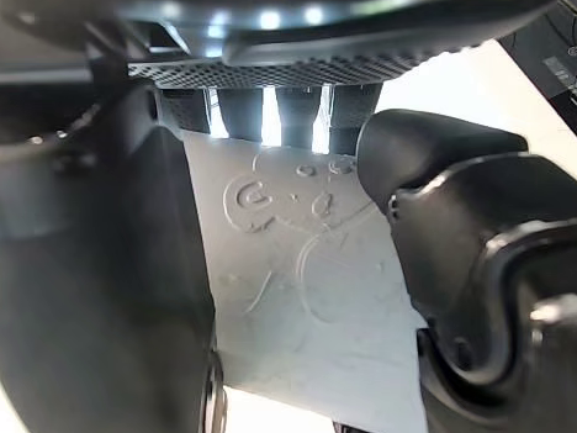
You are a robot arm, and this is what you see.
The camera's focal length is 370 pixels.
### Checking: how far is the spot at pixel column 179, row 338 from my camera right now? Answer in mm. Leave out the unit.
64

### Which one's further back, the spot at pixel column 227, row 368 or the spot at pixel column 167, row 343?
spot at pixel column 227, row 368

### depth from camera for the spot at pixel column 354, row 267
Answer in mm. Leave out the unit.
90

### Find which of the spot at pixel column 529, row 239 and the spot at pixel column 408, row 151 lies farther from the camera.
spot at pixel column 408, row 151

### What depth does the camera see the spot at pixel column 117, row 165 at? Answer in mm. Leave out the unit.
49

